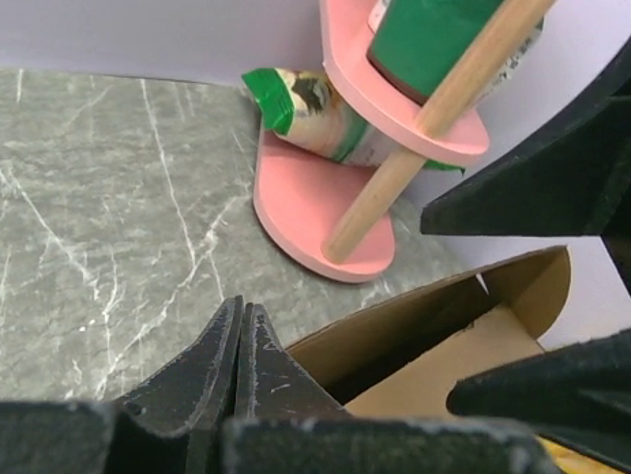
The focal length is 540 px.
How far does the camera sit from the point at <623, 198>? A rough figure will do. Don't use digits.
nine inches
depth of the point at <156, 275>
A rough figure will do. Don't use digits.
eighteen inches
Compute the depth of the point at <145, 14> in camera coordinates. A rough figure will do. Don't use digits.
twenty-five inches
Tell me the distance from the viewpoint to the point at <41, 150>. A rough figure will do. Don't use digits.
twenty inches
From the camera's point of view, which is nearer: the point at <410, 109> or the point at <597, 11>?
the point at <410, 109>
